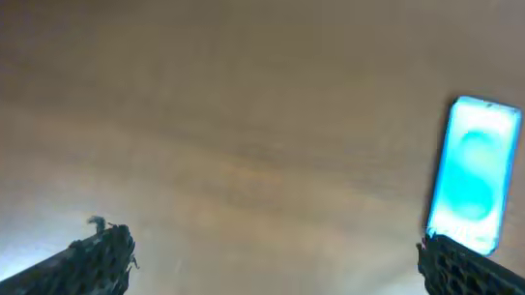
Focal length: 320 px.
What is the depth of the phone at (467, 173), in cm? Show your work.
True span: about 8.4 cm
Opposite edges: (439, 168), (509, 182)
Span in the image = sqrt((509 - 439)^2 + (182 - 168)^2) = 71 px
Distance = focal length * true span / span in the image = 320 * 8.4 / 71 = 37.9 cm
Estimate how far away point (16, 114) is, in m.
0.337
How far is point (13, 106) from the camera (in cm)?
33.8
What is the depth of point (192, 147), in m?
0.343
